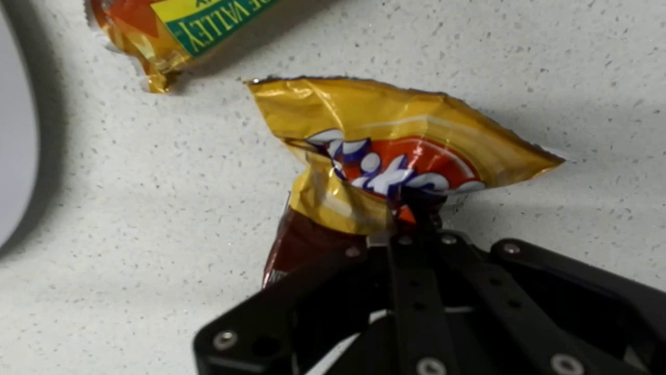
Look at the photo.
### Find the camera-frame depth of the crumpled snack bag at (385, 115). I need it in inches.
Roughly 5.4 inches from the viewpoint.

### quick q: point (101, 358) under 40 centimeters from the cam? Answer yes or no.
Yes

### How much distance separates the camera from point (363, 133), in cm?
It's about 14.0 centimeters away.

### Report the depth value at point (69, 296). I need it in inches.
It's 9.8 inches away.

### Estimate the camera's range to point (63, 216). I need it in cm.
Close to 22.2 centimeters.

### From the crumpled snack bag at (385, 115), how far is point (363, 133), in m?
Just about 0.010 meters.

